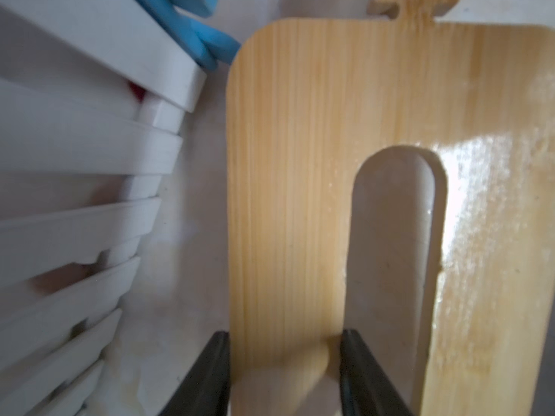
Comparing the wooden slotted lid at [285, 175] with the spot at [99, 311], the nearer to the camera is the wooden slotted lid at [285, 175].
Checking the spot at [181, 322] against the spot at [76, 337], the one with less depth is the spot at [76, 337].
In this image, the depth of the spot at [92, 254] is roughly 3.8 inches.
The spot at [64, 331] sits 4.0 inches from the camera.
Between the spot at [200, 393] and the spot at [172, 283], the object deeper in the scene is the spot at [172, 283].
